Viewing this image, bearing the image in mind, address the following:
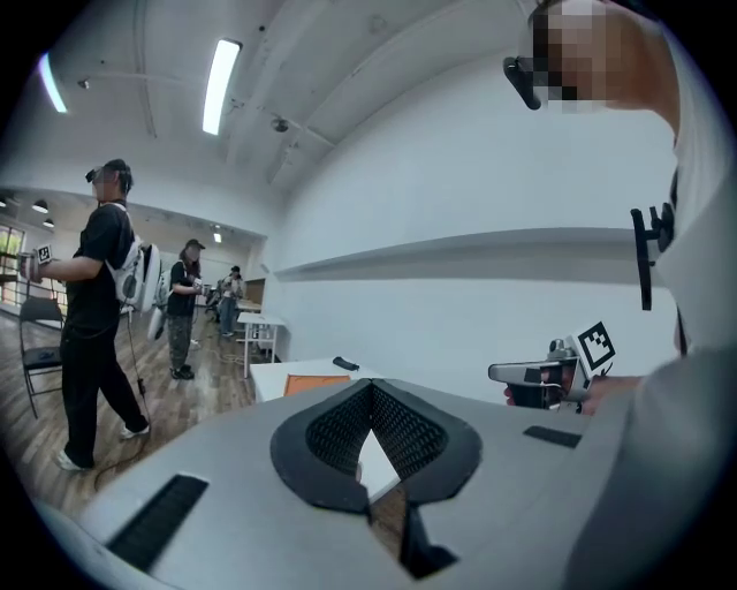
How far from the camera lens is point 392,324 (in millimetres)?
1085

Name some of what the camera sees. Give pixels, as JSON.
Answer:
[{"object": "orange box", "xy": [317, 383]}]

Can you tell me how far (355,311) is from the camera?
4.421 feet

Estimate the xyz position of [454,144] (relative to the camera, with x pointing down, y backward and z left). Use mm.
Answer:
(-821, -717, -462)

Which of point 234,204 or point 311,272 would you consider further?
point 234,204

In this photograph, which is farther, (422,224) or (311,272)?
(311,272)

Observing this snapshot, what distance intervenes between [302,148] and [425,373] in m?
2.862

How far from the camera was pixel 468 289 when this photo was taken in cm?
77.9

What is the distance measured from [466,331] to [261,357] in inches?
119.91

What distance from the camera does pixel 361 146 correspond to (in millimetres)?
1357

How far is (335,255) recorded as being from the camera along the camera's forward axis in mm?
1348

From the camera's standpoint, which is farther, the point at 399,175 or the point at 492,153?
the point at 399,175

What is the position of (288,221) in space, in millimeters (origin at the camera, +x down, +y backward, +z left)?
(-1168, -2519, 1303)

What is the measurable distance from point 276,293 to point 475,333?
115.57 inches

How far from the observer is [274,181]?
2.550m

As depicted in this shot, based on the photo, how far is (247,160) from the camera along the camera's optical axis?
85.00 inches

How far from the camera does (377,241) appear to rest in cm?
103.1

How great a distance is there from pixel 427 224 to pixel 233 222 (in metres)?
3.086
